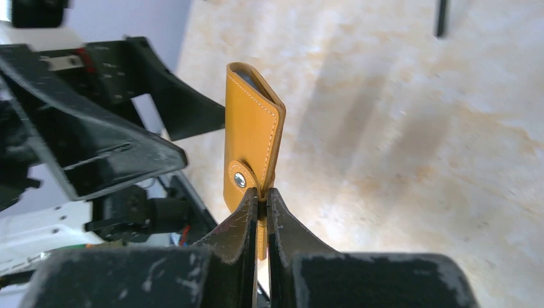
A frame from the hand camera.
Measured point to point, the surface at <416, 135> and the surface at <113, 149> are 8.4 in apart.
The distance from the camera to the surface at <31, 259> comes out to 15.7 in.
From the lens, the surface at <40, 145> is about 6.5 in away.
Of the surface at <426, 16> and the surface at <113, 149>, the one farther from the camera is the surface at <426, 16>.
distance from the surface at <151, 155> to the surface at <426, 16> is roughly 8.8 in
